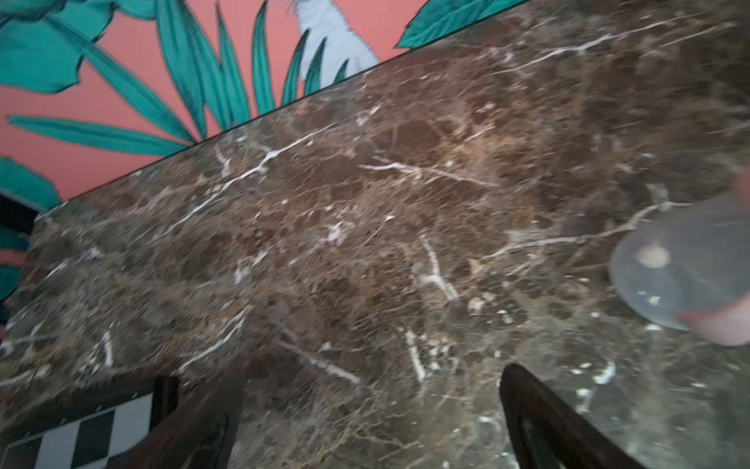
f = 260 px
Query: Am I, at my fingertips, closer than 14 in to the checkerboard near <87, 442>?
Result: Yes
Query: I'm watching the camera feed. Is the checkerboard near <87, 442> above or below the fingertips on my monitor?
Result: Below
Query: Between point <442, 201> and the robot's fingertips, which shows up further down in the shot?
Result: The robot's fingertips
